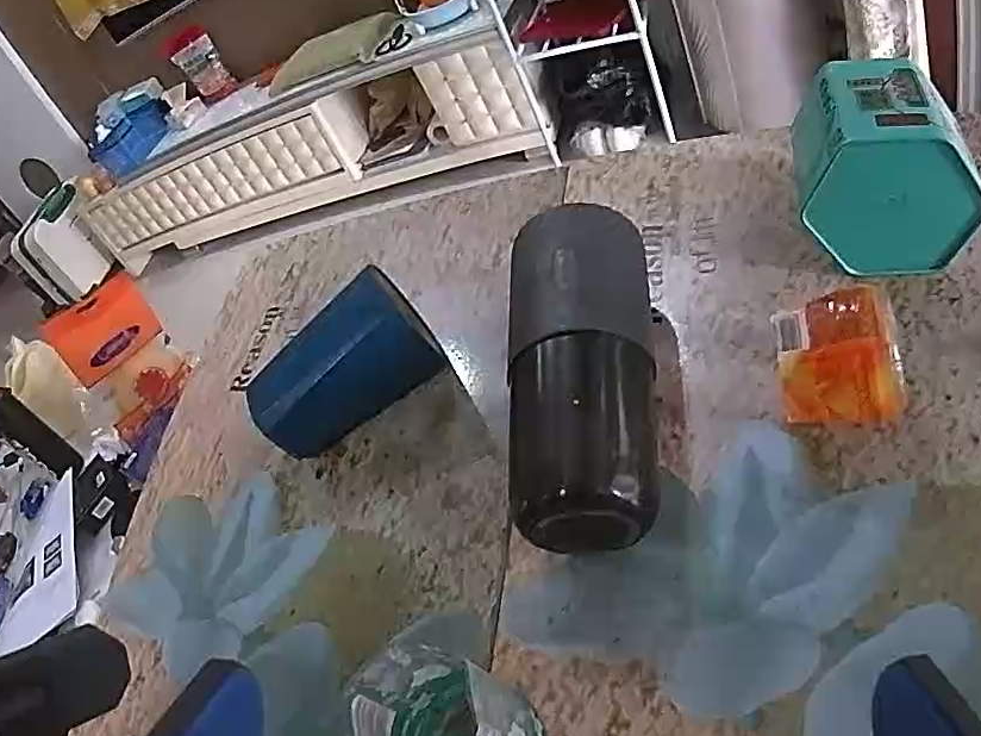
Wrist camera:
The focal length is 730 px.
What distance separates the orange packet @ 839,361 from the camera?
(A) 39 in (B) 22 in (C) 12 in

C

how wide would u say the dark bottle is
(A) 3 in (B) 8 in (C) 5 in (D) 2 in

A

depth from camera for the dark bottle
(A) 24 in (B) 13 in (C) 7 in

B

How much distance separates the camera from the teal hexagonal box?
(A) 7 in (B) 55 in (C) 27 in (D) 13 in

D

